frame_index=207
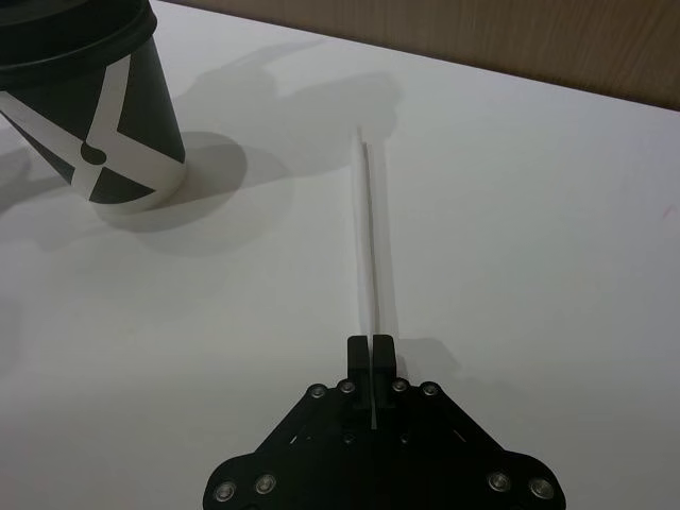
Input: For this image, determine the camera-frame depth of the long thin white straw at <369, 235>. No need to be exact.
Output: approximately 9in
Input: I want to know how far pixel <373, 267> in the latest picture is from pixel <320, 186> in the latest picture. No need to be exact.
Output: approximately 3in
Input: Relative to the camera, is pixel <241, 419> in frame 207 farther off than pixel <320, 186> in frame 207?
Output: no
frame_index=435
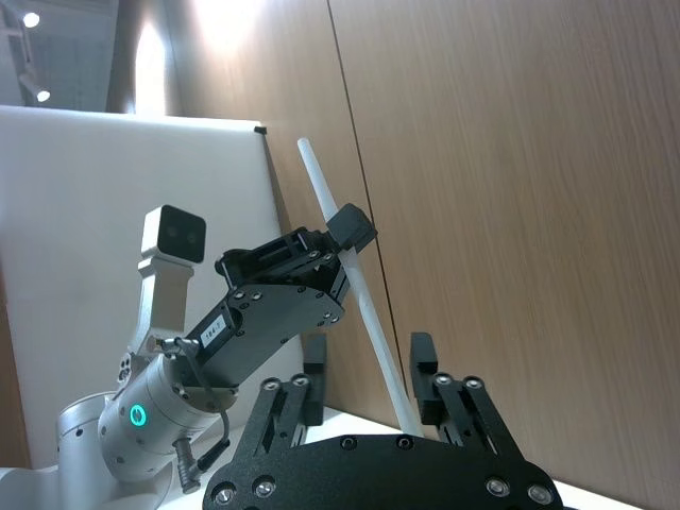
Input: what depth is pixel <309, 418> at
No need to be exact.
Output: approximately 6in
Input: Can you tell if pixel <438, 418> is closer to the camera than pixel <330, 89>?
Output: yes
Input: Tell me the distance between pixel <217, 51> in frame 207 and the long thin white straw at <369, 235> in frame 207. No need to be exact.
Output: approximately 10in
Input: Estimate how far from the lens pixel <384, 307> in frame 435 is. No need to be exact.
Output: approximately 28in
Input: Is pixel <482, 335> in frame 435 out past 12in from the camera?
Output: yes
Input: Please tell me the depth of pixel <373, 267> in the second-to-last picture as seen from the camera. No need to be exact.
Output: approximately 8in
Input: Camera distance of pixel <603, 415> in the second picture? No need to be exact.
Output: approximately 17in
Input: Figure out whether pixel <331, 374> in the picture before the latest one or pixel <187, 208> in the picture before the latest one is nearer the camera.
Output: pixel <331, 374> in the picture before the latest one
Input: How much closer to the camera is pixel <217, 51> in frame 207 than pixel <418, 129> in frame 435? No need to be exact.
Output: 8in
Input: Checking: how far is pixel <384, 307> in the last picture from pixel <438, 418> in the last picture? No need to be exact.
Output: approximately 22in
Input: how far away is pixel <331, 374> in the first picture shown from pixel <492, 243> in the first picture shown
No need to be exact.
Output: approximately 4in
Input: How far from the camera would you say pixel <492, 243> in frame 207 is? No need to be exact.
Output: approximately 9in
